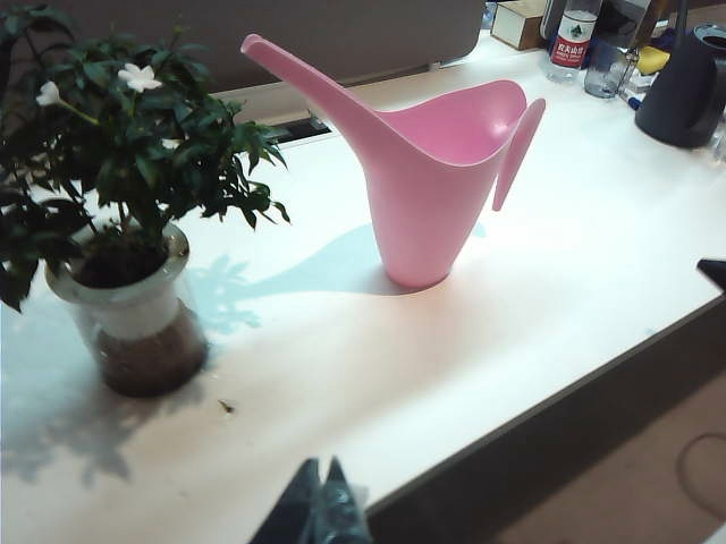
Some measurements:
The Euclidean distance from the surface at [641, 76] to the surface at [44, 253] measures 1178 millimeters.
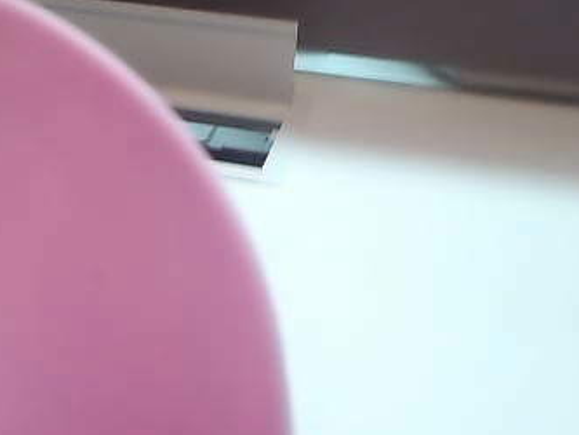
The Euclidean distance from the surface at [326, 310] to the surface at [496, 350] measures 74 millimeters.
